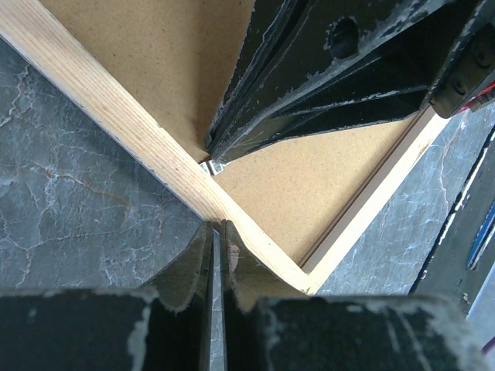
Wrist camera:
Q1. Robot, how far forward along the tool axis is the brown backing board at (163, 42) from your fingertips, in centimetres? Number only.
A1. 4.2

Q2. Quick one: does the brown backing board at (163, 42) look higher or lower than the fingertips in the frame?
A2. higher

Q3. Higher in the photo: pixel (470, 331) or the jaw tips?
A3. the jaw tips

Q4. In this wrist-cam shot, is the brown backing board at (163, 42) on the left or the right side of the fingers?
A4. left

